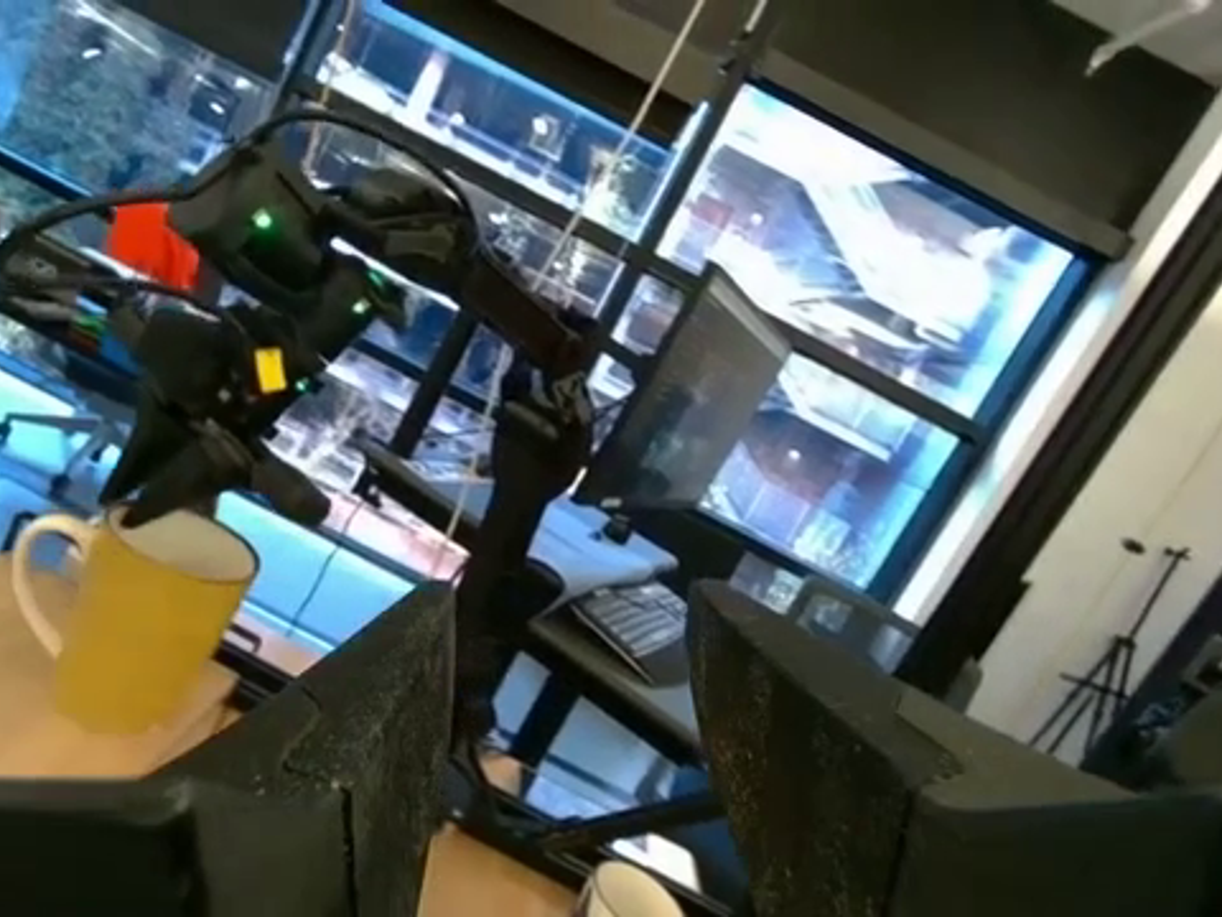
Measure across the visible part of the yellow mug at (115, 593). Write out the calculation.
Actual span ≈ 12.4 cm
Endpoints: (54, 703), (158, 519)
Span in pixels = √((158 - 54)² + (703 - 519)²) = 211 px
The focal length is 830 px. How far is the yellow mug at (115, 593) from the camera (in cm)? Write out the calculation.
Depth = focal length × actual span / span in pixels = 830 × 12.4 / 211 = 48.8 cm
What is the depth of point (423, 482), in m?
1.390
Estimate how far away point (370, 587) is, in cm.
323.2
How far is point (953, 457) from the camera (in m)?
3.549
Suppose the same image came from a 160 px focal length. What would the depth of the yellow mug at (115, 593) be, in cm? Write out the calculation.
Depth = focal length × actual span / span in pixels = 160 × 12.4 / 211 = 9.4 cm
